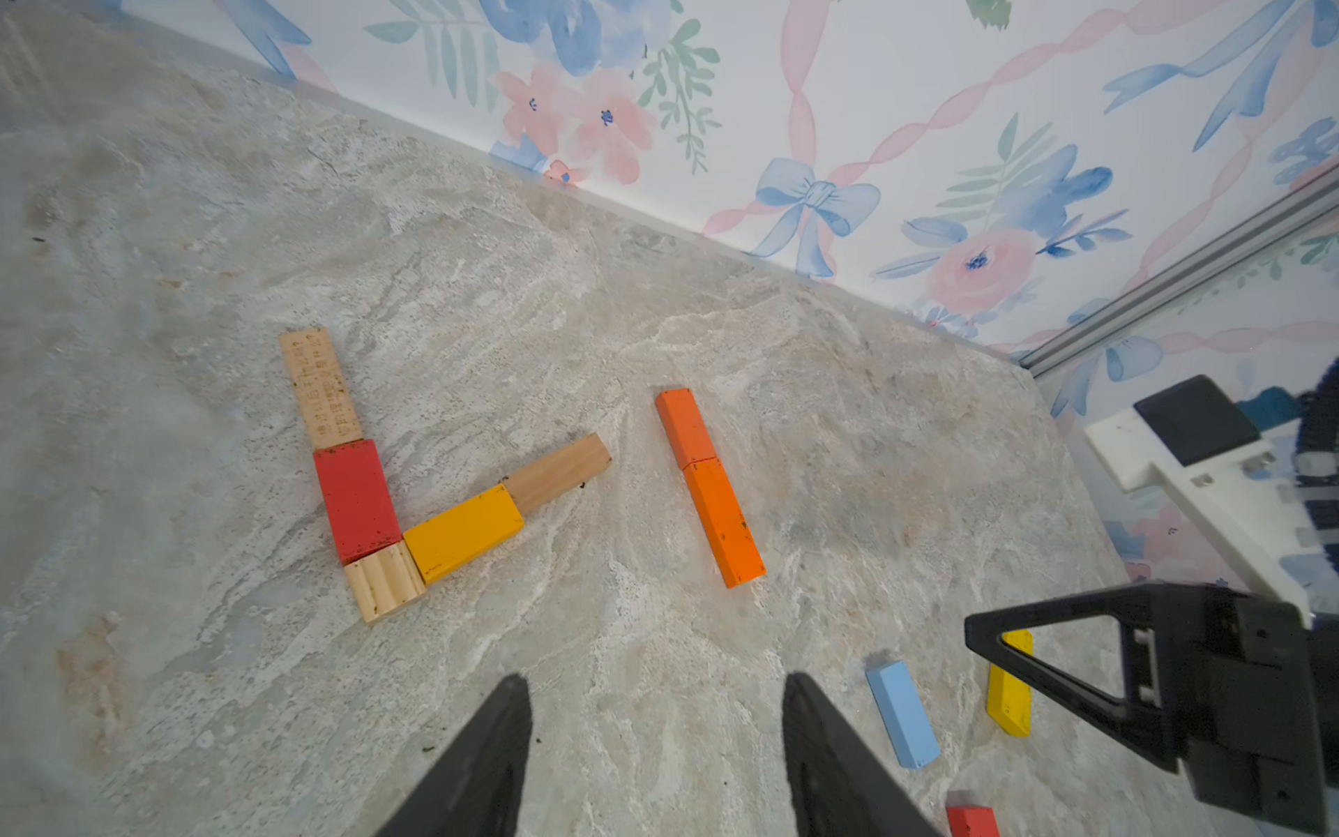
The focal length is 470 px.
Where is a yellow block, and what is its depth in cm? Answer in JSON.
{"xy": [465, 533], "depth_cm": 26.8}
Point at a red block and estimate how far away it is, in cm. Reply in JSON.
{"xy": [356, 501], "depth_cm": 25.2}
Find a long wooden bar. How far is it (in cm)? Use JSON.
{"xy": [321, 389], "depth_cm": 27.0}
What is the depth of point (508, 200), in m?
0.419
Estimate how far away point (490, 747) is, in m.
0.073
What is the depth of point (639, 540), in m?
0.328
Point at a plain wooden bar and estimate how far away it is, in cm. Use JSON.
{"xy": [559, 471], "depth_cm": 31.1}
